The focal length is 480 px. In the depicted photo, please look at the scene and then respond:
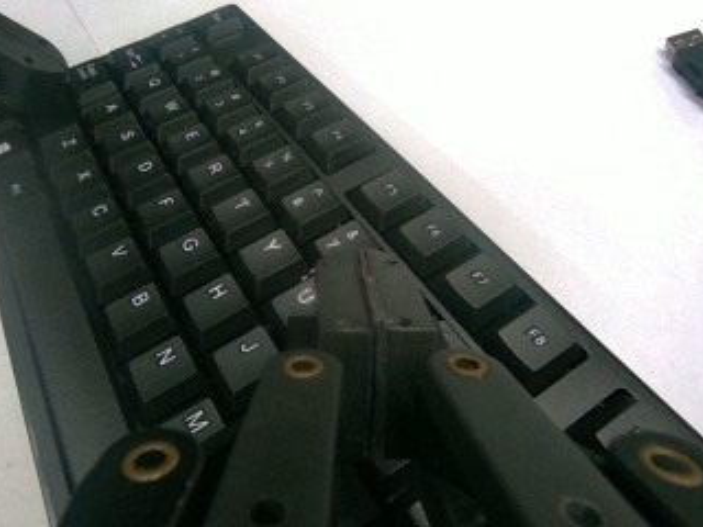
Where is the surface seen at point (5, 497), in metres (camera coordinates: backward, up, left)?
(-0.113, -0.059, 0.087)

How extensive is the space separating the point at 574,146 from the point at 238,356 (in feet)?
0.485

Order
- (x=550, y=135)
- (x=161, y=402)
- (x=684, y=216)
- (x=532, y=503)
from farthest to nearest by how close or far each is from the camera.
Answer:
(x=550, y=135), (x=684, y=216), (x=161, y=402), (x=532, y=503)

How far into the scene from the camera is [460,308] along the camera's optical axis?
0.401 feet

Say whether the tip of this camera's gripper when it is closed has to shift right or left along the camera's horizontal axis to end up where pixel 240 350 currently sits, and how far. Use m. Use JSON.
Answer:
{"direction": "left", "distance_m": 0.027}

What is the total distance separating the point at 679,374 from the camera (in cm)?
13.6

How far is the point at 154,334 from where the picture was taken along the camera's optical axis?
11.8 centimetres

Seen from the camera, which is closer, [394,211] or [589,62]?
[394,211]

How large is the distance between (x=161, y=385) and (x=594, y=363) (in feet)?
0.332

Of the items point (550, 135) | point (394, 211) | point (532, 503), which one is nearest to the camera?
point (532, 503)

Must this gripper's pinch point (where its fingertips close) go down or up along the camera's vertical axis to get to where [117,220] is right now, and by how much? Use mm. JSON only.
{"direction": "up", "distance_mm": 19}

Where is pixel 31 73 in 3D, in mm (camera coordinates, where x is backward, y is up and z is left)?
(-156, 66, 111)

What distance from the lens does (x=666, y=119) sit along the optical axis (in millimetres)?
194

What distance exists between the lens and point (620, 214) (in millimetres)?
167

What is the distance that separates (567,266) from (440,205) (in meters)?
0.048

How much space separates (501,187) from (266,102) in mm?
89

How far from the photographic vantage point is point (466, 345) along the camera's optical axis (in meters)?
0.117

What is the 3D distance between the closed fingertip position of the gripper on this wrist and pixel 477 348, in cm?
3.4

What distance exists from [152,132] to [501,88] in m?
0.141

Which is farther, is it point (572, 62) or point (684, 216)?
point (572, 62)

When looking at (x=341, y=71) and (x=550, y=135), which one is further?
(x=341, y=71)

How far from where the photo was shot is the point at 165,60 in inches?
7.30

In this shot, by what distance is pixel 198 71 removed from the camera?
17.8cm

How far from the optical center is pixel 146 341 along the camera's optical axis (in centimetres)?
11.7

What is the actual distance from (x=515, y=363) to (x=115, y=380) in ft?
0.315

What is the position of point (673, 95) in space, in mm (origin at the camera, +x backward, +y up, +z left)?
(-202, 68, -129)

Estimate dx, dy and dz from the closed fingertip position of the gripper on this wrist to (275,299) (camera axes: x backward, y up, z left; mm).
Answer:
(-8, -3, 19)
